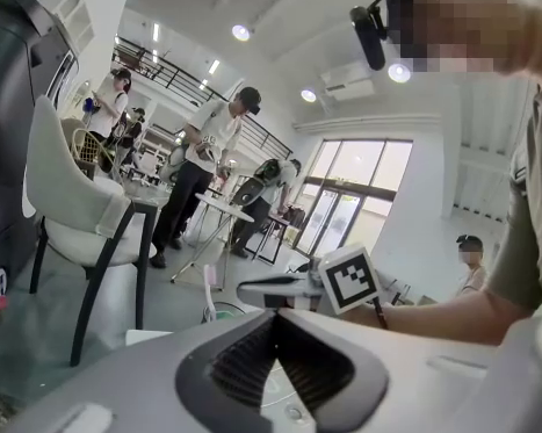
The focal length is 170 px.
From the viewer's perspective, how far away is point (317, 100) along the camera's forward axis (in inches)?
217.29

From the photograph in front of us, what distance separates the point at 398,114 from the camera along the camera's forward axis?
3.60 metres

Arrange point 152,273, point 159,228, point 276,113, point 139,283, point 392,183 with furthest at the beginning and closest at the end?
point 276,113 → point 392,183 → point 159,228 → point 152,273 → point 139,283

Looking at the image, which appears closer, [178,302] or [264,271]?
[178,302]

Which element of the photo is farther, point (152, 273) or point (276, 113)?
point (276, 113)

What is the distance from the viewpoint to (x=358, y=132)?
507.3 cm

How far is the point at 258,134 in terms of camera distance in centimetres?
578.2

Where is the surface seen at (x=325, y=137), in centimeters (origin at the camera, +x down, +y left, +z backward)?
(-292.5, -199.5, -605.5)

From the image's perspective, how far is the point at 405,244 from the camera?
315.4 centimetres

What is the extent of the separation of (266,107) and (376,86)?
11.775ft

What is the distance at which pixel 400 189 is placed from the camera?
357.3 cm

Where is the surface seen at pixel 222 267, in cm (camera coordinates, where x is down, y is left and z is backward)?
(55.6, 53.4, -182.8)

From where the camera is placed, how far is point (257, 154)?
596.6cm

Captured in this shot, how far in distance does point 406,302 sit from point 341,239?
2.32 meters

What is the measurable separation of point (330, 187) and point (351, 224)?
4.888 feet

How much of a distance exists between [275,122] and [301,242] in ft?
14.40

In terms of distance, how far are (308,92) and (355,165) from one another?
2.67 m

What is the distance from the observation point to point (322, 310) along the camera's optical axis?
199 mm

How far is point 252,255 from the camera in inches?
110.72

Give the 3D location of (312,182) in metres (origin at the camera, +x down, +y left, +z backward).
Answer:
(-1.201, -1.475, -6.087)

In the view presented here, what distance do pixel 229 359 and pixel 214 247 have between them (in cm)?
240.0

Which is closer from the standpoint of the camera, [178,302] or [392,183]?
[178,302]

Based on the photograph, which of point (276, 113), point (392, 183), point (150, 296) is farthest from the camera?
point (276, 113)
